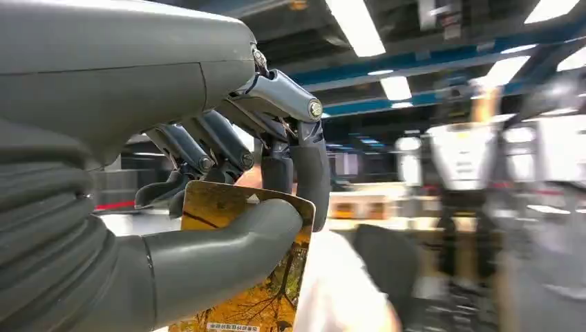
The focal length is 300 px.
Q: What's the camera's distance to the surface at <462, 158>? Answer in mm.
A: 1794 mm
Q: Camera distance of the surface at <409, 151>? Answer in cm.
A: 199.4 cm
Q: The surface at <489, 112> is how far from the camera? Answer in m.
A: 1.762 m
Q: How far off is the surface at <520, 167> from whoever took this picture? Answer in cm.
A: 178.3 cm
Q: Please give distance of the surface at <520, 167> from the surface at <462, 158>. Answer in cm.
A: 34.7 cm
